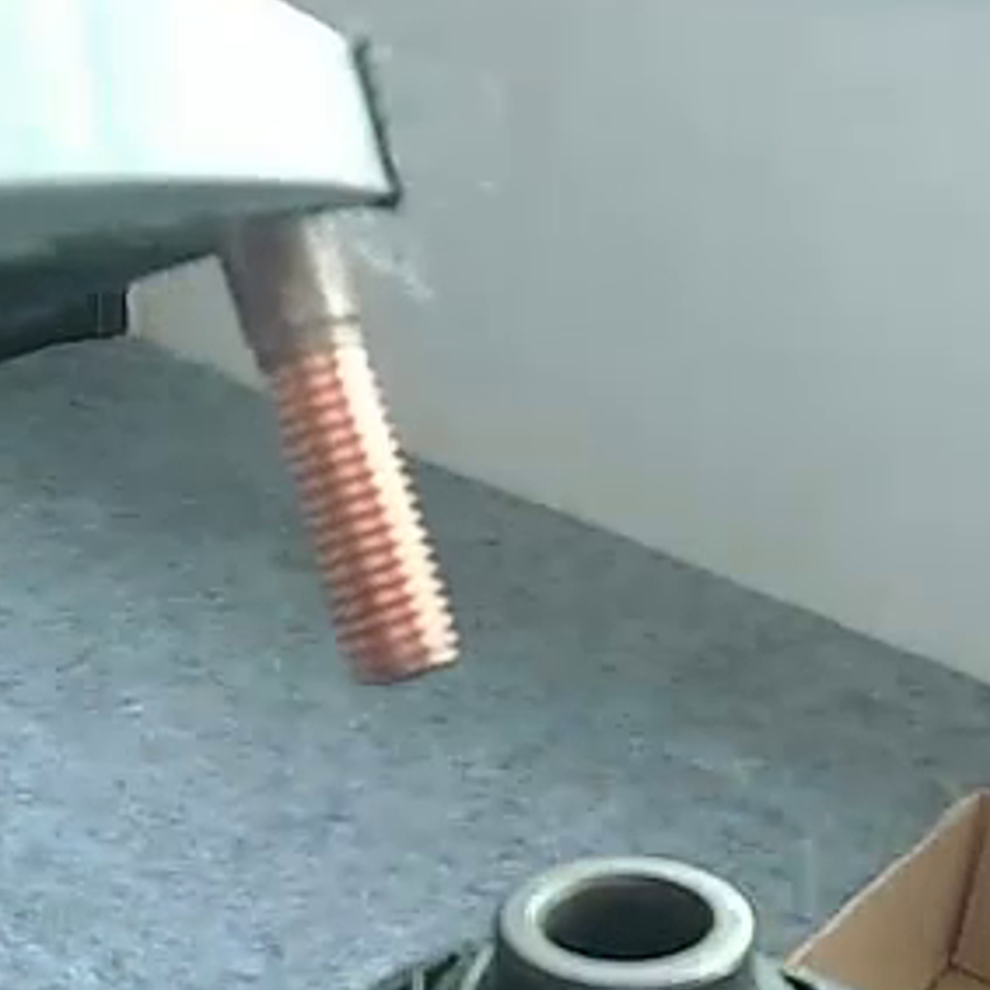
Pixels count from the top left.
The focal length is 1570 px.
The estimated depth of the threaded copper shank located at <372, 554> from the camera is 0.13 meters.
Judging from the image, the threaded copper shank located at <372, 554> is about 0.03 meters long.
